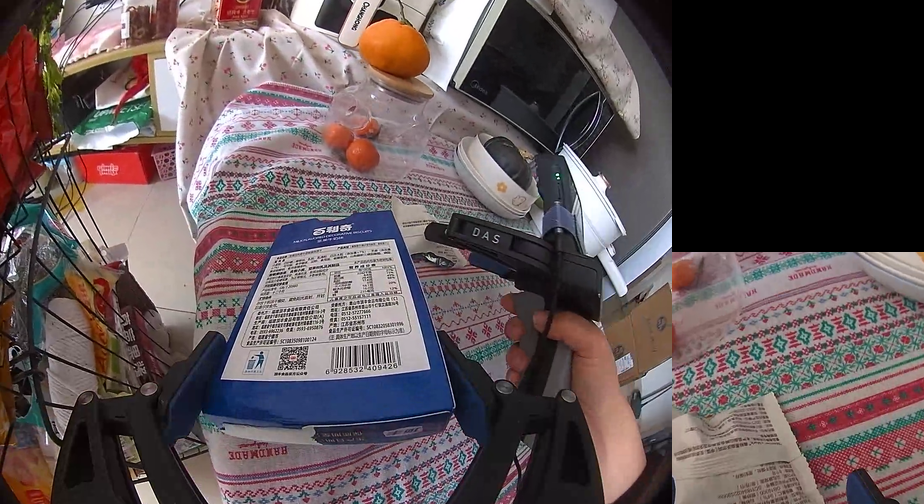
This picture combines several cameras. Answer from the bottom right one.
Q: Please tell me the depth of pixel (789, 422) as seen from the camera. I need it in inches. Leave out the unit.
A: 5.7
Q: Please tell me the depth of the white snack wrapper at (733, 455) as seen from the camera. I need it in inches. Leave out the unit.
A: 5.3
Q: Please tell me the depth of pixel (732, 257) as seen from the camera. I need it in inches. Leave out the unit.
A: 8.7
